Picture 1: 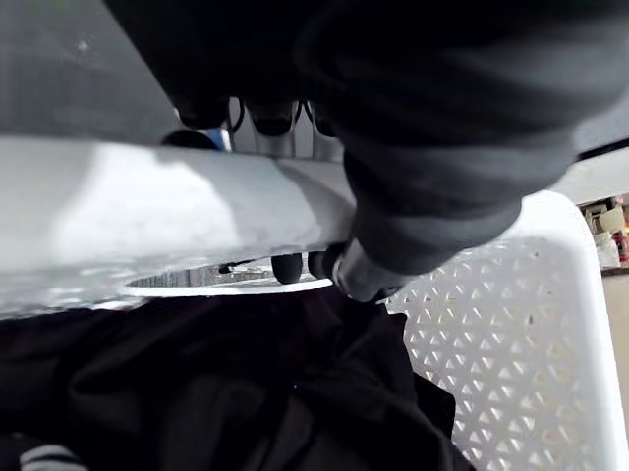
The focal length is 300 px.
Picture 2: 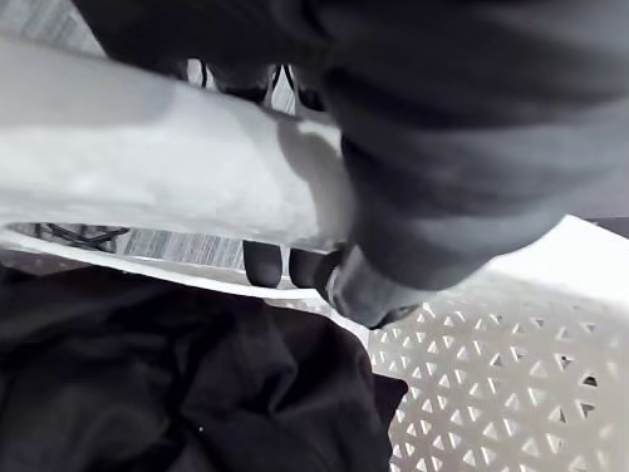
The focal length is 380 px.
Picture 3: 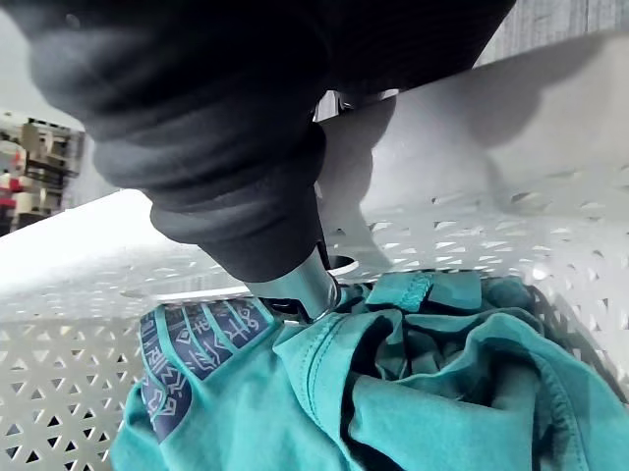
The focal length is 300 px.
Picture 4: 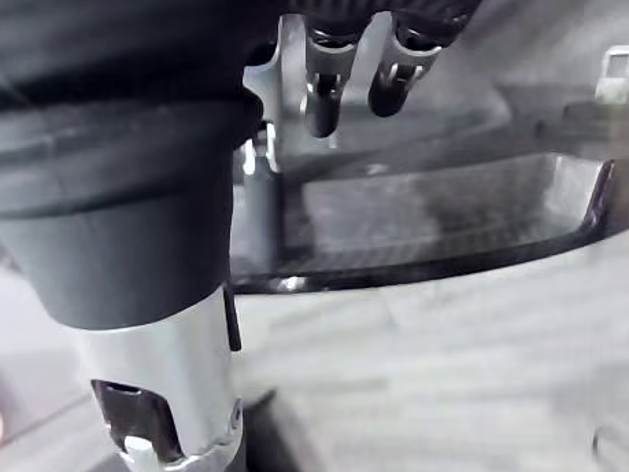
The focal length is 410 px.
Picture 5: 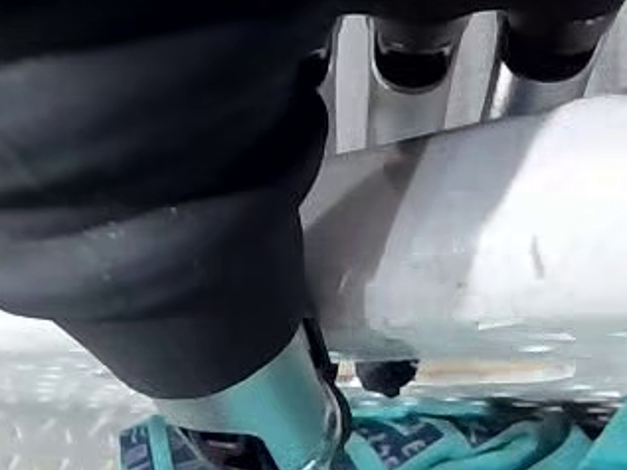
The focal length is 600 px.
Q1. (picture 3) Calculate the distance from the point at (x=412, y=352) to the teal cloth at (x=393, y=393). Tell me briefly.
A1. It's about 34 millimetres.

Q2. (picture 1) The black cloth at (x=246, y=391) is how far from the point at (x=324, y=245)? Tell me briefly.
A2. Best guess: 92 millimetres.

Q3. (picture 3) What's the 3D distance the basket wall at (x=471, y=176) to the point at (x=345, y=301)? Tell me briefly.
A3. roughly 93 millimetres

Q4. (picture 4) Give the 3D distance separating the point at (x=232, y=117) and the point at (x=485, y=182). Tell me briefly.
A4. The distance is about 153 millimetres.

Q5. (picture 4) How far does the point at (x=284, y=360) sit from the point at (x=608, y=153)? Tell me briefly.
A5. I'd say 992 millimetres.

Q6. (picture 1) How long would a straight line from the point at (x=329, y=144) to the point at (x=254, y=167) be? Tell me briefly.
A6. Just about 53 millimetres.

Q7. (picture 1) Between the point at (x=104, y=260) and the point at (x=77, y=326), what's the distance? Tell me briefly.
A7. Close to 102 millimetres.

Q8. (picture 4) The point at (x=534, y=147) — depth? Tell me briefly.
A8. Close to 194 millimetres.

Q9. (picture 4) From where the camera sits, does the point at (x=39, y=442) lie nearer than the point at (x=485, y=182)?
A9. nope

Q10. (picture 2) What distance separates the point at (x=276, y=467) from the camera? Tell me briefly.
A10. I'd say 130 millimetres.

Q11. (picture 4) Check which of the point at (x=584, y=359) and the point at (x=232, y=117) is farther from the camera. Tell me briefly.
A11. The farther one is the point at (x=584, y=359).

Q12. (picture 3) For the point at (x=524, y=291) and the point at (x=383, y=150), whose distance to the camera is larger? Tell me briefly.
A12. The point at (x=524, y=291) is deeper.

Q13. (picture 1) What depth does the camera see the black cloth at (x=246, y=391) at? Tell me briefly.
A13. Looks like 140 millimetres.

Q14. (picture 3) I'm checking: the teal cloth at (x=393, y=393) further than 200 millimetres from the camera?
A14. nope

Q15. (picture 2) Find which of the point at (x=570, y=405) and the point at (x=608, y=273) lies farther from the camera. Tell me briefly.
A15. Farther: the point at (x=570, y=405)

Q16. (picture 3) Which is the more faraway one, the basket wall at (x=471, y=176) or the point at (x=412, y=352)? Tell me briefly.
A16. I think the point at (x=412, y=352).

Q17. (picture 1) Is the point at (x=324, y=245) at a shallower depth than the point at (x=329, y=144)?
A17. yep

